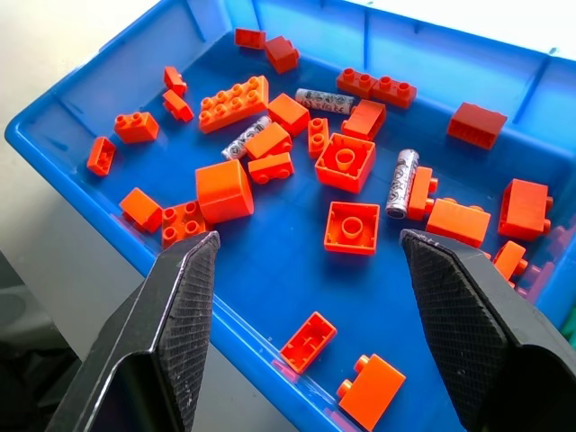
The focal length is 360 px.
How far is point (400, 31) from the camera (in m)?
0.23
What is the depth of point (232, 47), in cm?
33.6
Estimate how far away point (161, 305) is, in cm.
6.5
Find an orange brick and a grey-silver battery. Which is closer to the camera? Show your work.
Orange brick: pixel (235, 103), depth: about 28.3 cm
Grey-silver battery: pixel (407, 164), depth: about 21.5 cm
Comparison: 21.5 < 28.3
Closer: grey-silver battery
